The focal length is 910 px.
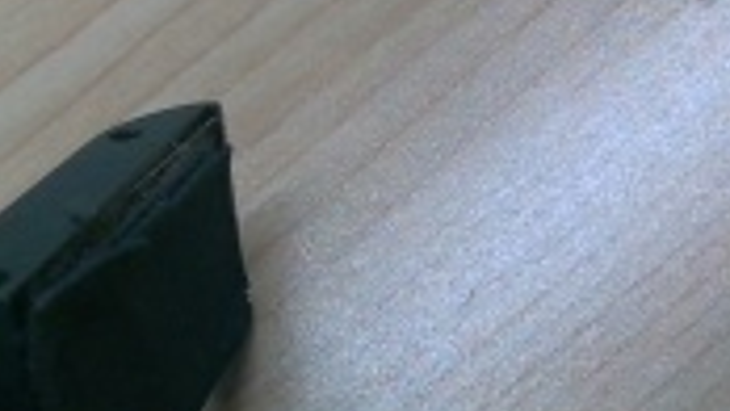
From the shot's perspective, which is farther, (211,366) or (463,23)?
(463,23)

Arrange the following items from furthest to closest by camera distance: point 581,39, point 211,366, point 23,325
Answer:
1. point 581,39
2. point 211,366
3. point 23,325

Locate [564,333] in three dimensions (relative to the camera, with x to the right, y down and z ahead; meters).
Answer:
(0.022, 0.014, 0.098)

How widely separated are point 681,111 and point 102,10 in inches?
2.94

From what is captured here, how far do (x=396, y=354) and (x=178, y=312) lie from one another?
0.027 metres

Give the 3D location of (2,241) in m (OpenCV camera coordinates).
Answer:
(-0.025, 0.002, 0.071)

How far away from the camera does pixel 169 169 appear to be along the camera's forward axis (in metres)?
0.083

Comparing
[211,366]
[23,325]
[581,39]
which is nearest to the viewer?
[23,325]

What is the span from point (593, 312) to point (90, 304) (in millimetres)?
53

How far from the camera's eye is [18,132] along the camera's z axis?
119 mm

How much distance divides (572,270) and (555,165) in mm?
13

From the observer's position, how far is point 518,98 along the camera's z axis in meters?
0.110

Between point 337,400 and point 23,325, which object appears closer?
point 23,325

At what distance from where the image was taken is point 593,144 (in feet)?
0.348

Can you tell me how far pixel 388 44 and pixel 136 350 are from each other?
0.179 ft

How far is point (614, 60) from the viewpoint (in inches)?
4.33

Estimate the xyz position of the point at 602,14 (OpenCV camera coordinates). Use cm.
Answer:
(3.0, -2.4, 11.3)

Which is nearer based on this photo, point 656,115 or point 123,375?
point 123,375

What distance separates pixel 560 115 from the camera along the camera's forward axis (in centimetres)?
10.8

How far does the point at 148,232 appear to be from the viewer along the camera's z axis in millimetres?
78

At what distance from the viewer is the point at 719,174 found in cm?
10.2

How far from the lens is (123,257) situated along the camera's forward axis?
74 mm
